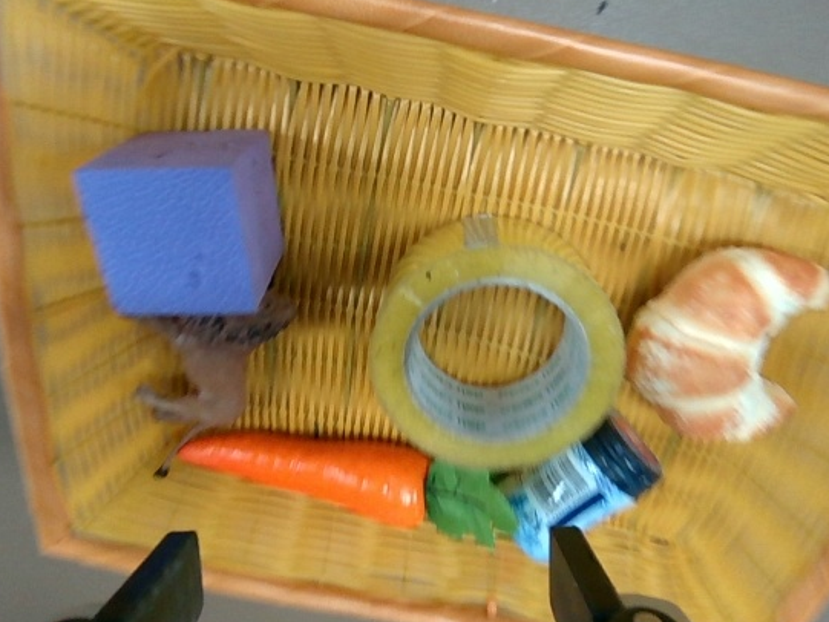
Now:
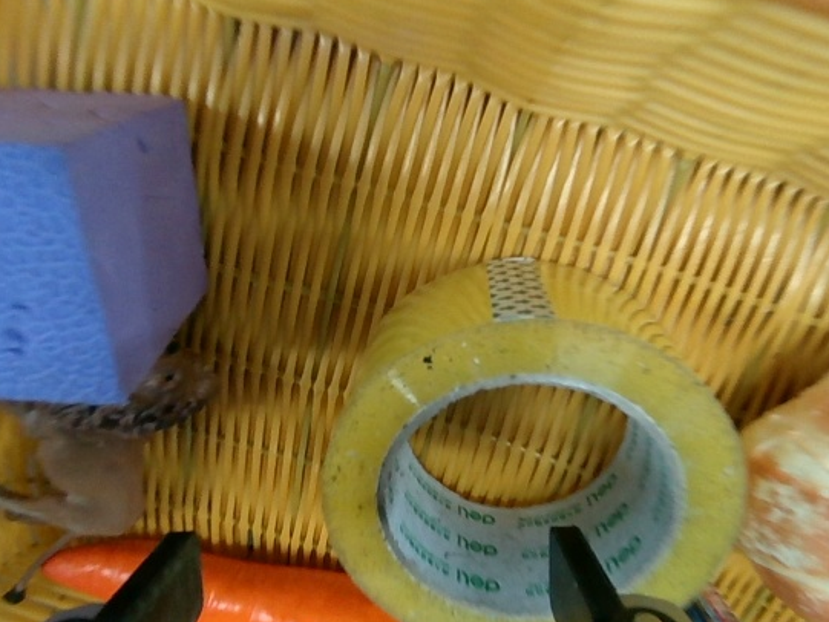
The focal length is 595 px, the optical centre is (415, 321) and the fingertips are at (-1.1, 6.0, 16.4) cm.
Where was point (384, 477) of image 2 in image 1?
[407, 354]
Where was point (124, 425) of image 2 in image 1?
[240, 339]
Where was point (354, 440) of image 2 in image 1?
[388, 329]
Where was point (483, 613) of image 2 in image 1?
[475, 439]
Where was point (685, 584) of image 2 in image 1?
[596, 406]
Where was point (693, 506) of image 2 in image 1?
[595, 355]
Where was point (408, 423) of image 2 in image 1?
[419, 316]
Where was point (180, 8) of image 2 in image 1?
[263, 76]
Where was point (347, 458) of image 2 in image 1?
[384, 341]
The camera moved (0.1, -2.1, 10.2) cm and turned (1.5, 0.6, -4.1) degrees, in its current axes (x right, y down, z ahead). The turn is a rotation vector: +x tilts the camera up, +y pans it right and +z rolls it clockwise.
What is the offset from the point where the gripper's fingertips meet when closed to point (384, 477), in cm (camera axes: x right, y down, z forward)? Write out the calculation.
Match in image 1: (407, 354)
Lens distortion: small
With the camera's turn undone = (407, 354) rotated by (-1.5, -0.6, 4.1) degrees = (398, 369)
Shift in y = 369 − 477 = -108 px
Pixels from centre = 369 − 321 = 48 px
Depth = (focal length × move down − pixels from centre × move ahead) ÷ shift = (595 × (-2.1) − 48 × 10.2) ÷ (-108) = (-1249.5 − 489.6) ÷ (-108) = -1739.1 ÷ (-108) = 16.1 cm
Right of the camera = (x − centre x) × depth ÷ focal length = (384 − 415) × 16.1 ÷ 595 = -0.8 cm
Down from the camera = (y − centre y) × depth ÷ focal length = (477 − 321) × 16.1 ÷ 595 = 4.2 cm
Offset = (right, down, depth) − fingertips = (-0.8, 4.2, 16.1) − (-1.1, 6.0, 16.4) = (0.3, -1.8, -0.3) cm
Between the fingers? maybe
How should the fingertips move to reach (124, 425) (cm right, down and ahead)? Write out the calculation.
Match in image 1: (240, 339)
Lens distortion: small
With the camera's turn undone = (240, 339) rotated by (-1.5, -0.6, 4.1) degrees = (232, 342)
Shift in x = 232 − 124 = 108 px
Pixels from centre = 232 − 415 = -183 px
Depth = (focal length × move right − pixels from centre × move ahead) ÷ shift = (595 × 0.1 − (-183) × 10.2) ÷ 108 = (59.5 − (-1866.6)) ÷ 108 = 1926.1 ÷ 108 = 17.8 cm
Right of the camera = (x − centre x) × depth ÷ focal length = (124 − 415) × 17.8 ÷ 595 = -8.7 cm
Down from the camera = (y − centre y) × depth ÷ focal length = (425 − 321) × 17.8 ÷ 595 = 3.1 cm
Offset = (right, down, depth) − fingertips = (-8.7, 3.1, 17.8) − (-1.1, 6.0, 16.4) = (-7.6, -2.9, 1.4) cm
Between the fingers? no
